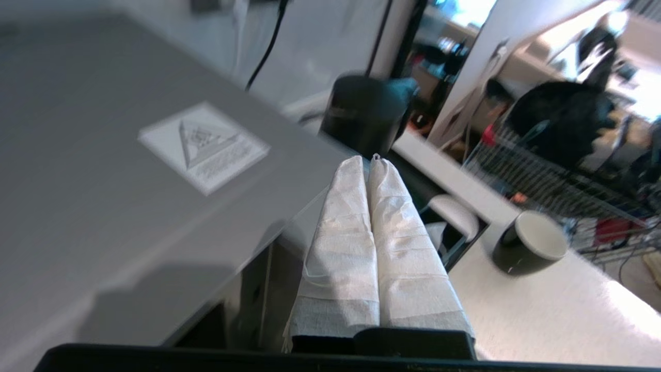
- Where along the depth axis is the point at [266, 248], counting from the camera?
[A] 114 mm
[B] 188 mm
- [B]
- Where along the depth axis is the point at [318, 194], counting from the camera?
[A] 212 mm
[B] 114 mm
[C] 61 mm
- [A]
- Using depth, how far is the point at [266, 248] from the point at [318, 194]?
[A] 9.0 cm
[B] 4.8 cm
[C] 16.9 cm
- [B]
